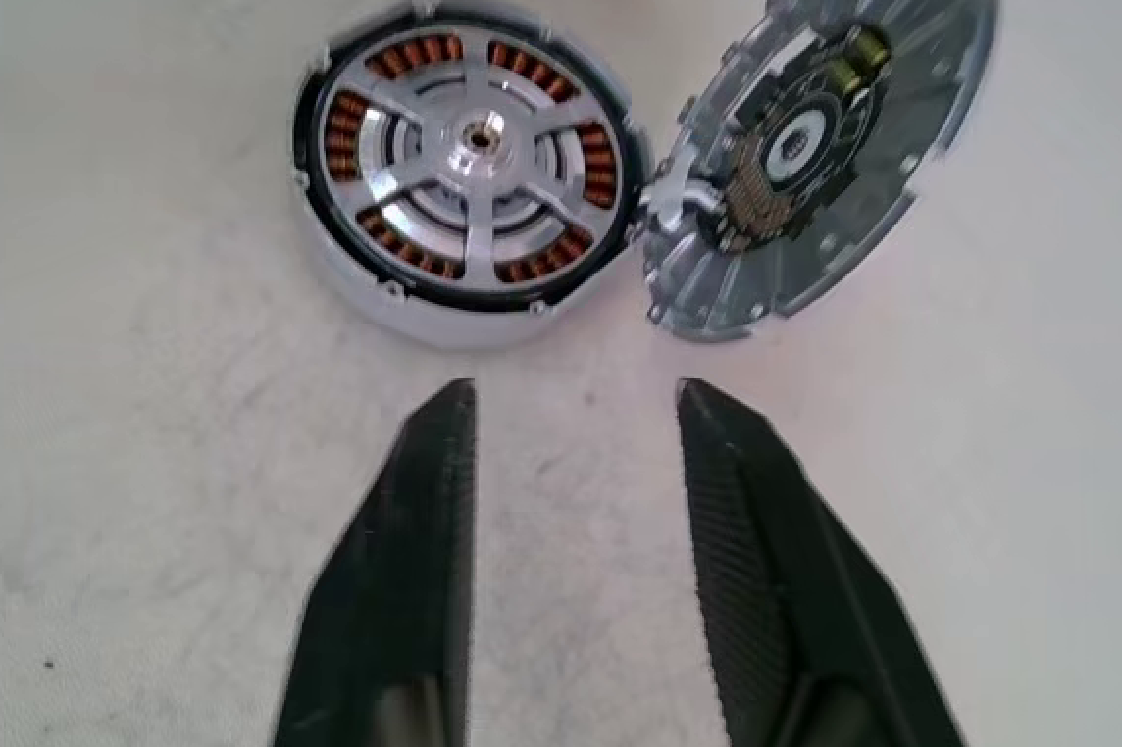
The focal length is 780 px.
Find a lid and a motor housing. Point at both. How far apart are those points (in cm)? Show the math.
Lid: at (824, 134), depth ~ 14.7 cm
Motor housing: at (356, 275), depth ~ 17.6 cm
Difference across the image ~ 9.8 cm
Depth difference = 17.6 - 14.7 = 2.9 cm
Distance = sqrt(difference across the image**2 + depth difference**2) = sqrt(9.8**2 + 2.9**2) = 10.2 cm
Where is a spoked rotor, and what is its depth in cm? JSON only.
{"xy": [469, 169], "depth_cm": 18.6}
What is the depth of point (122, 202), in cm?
19.0
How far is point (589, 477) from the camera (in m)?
0.189
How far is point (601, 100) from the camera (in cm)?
20.5
